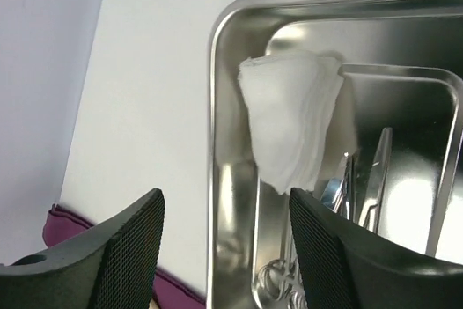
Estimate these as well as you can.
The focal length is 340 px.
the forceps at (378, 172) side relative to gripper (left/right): right
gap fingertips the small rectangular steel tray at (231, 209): 9.6 cm
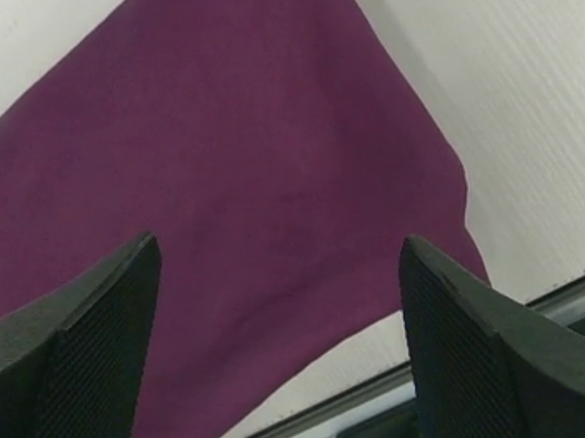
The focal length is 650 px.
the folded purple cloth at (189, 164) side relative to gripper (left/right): left
